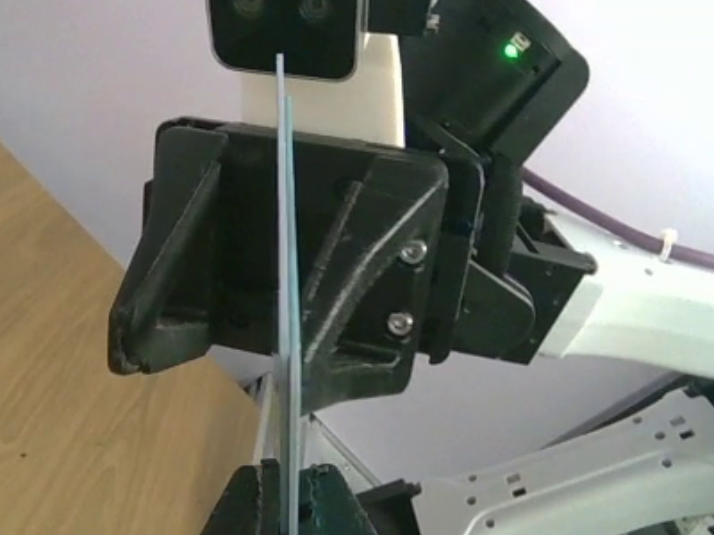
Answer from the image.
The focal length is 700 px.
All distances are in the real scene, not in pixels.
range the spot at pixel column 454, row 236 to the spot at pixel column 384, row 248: 0.053 meters
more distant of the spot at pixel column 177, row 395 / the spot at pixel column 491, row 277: the spot at pixel column 177, row 395
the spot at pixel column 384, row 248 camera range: 0.164 meters
